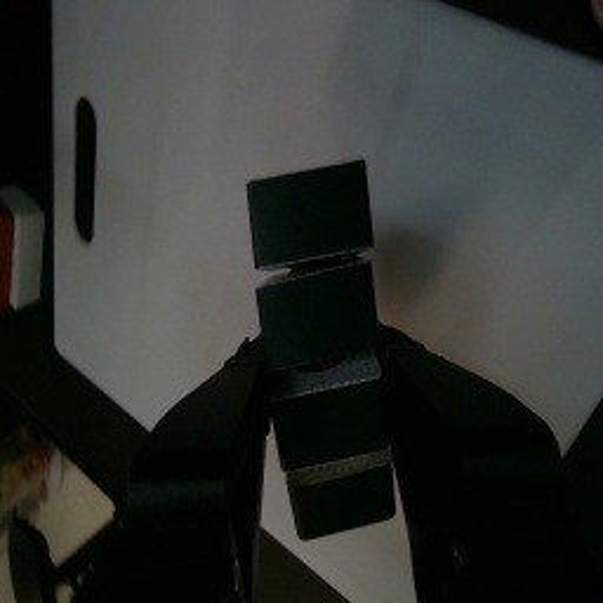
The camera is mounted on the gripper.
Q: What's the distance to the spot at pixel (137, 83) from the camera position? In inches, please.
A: 9.8 inches
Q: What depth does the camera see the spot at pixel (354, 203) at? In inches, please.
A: 4.1 inches
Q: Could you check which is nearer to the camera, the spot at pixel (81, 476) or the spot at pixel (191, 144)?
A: the spot at pixel (191, 144)
